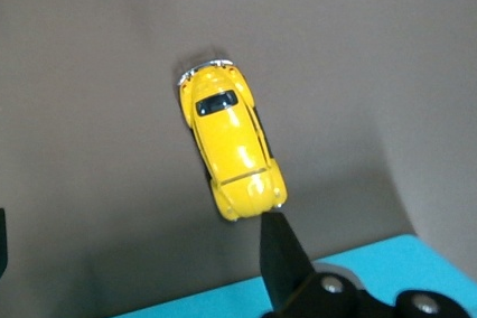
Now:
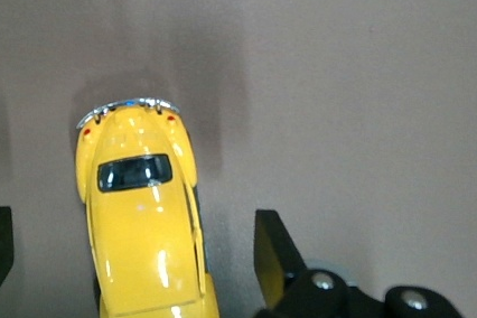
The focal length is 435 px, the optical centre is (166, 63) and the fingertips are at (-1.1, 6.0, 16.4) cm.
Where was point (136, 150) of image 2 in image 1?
[214, 91]
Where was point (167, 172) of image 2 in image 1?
[234, 100]
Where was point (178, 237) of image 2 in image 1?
[248, 134]
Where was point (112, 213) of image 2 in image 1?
[208, 128]
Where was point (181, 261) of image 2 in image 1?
[252, 147]
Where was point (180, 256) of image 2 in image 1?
[251, 144]
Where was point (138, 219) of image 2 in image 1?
[223, 129]
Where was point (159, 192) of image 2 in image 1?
[232, 111]
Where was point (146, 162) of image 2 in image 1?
[221, 97]
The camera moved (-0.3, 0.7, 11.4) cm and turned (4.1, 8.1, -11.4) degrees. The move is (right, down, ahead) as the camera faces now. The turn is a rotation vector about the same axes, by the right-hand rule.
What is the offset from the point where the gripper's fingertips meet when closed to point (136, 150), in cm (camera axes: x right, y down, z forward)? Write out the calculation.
Same point in image 1: (214, 91)
Lens distortion: small
Corrected for the turn = (214, 91) rotated by (-4.1, -8.1, 11.4) degrees = (143, 125)
Parallax in y = 125 - 150 = -25 px
Pixels from centre = 125 - 63 = 62 px
Depth = (focal length * move down - pixels from centre * move ahead) / parallax = (435 * 0.7 - 62 * 11.4) / (-25) = (304.5 - 706.8) / (-25) = -402.3 / (-25) = 16.1 cm
Right of the camera = (x - centre x) * depth / focal length = (136 - 166) * 16.1 / 435 = -1.1 cm
Down from the camera = (y - centre y) * depth / focal length = (150 - 63) * 16.1 / 435 = 3.2 cm
Offset = (right, down, depth) - fingertips = (-1.1, 3.2, 16.1) - (-1.1, 6.0, 16.4) = (0.0, -2.8, -0.3) cm
Between the fingers? no
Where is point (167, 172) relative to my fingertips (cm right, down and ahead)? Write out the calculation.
Same point in image 1: (234, 100)
Lens distortion: small
Corrected for the turn = (234, 100) rotated by (-4.1, -8.1, 11.4) degrees = (161, 138)
Parallax in y = 138 - 172 = -34 px
Pixels from centre = 138 - 63 = 75 px
Depth = (focal length * move down - pixels from centre * move ahead) / parallax = (435 * 0.7 - 75 * 11.4) / (-34) = (304.5 - 855) / (-34) = -550.5 / (-34) = 16.2 cm
Right of the camera = (x - centre x) * depth / focal length = (167 - 166) * 16.2 / 435 = 0.0 cm
Down from the camera = (y - centre y) * depth / focal length = (172 - 63) * 16.2 / 435 = 4.1 cm
Offset = (right, down, depth) - fingertips = (0.0, 4.1, 16.2) - (-1.1, 6.0, 16.4) = (1.1, -1.9, -0.2) cm
Between the fingers? no
